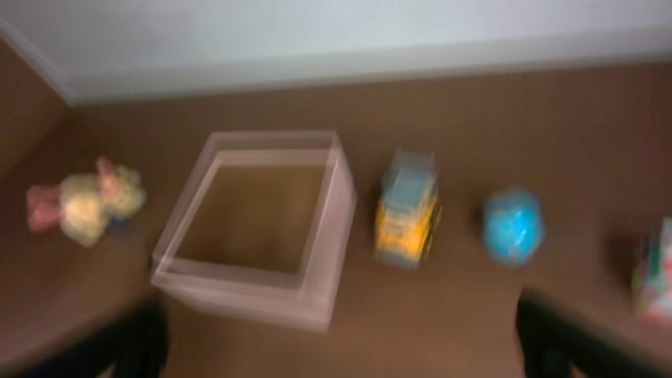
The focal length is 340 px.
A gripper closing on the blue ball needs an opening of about 61 millimeters.
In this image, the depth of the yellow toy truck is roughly 386 millimeters.
